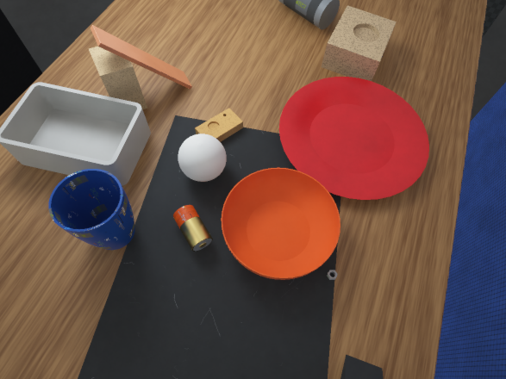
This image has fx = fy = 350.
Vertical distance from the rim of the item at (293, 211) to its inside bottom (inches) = 1.7
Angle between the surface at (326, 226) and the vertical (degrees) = 48
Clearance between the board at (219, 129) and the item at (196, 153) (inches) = 0.4
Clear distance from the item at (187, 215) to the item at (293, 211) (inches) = 0.8
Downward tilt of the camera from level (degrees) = 62
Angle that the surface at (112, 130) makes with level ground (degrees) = 0
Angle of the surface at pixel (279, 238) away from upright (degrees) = 90
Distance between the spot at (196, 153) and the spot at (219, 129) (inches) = 4.1
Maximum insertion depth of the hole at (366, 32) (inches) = 0.4
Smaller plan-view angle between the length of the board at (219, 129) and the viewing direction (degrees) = 47
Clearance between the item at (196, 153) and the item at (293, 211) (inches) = 1.5
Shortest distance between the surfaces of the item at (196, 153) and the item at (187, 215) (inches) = 1.6
